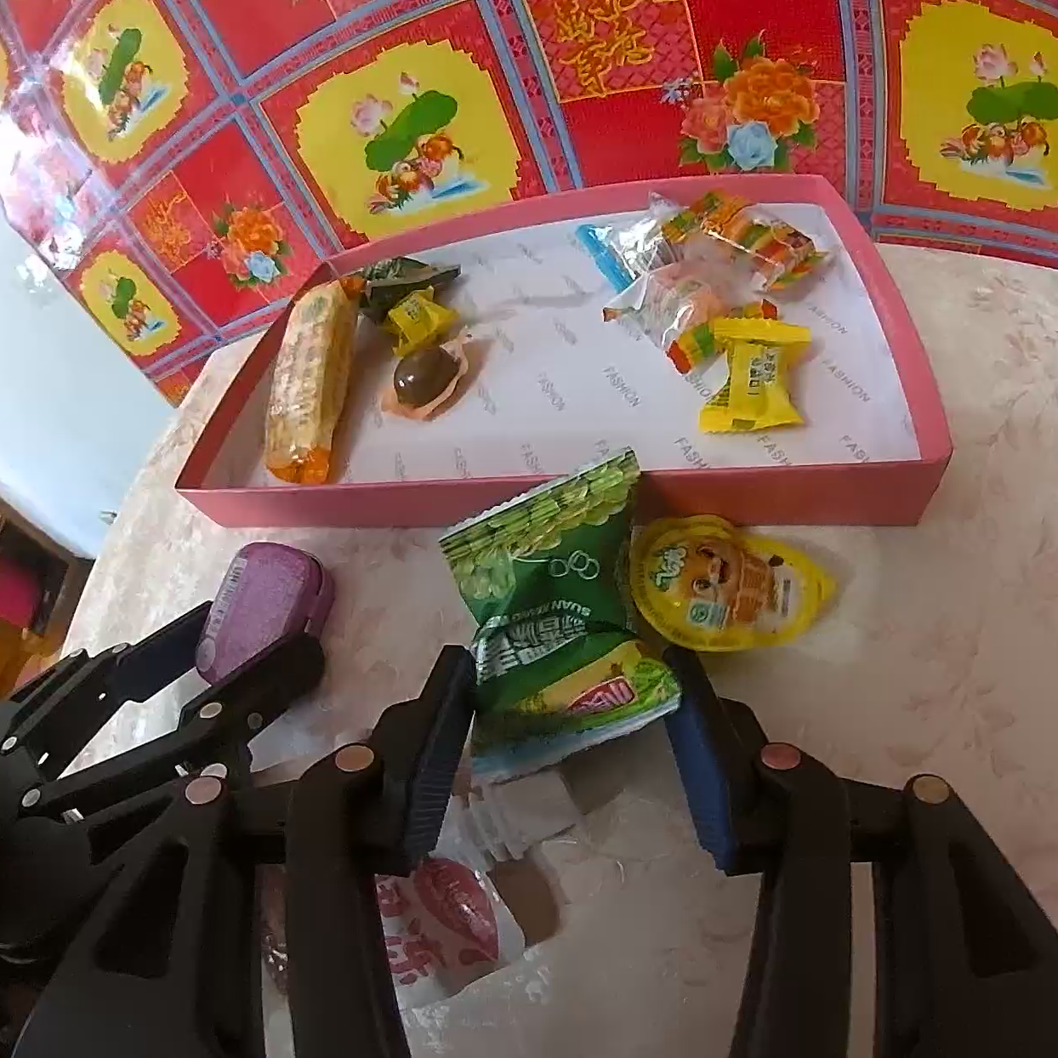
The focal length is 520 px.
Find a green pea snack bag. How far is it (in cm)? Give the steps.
Pixel: (560, 608)
Opposite edges: (533, 489), (581, 749)
Apparent size = sqrt((581 - 533)**2 + (749 - 489)**2) = 264 px
True size ~ 6.0 cm
Distance = focal length * true size / apparent size = 520 * 6.0 / 264 = 11.8 cm
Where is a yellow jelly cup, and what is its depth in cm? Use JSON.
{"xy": [726, 587], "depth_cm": 11.7}
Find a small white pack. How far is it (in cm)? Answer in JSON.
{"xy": [522, 812], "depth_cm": 10.7}
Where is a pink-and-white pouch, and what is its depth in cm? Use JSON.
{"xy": [450, 910], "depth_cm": 8.8}
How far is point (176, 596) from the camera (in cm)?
19.5
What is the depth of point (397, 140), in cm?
19.7
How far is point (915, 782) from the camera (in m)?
0.064
